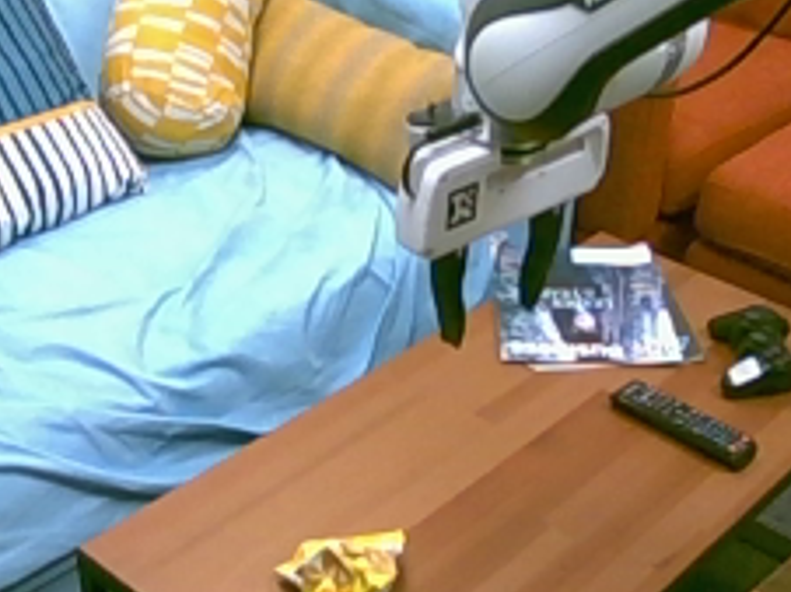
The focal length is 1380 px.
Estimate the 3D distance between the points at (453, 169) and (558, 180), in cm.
12.4
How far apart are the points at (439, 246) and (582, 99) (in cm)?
20.7
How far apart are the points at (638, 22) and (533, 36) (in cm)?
6.7
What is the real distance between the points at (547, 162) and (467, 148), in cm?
9.0
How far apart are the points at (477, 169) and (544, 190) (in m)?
0.085
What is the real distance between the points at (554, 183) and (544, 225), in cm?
4.1
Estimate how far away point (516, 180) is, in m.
1.036
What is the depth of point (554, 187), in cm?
107.1
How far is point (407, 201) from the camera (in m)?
0.995
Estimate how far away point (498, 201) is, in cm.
103.3
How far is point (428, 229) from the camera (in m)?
0.994
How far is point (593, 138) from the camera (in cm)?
107.4
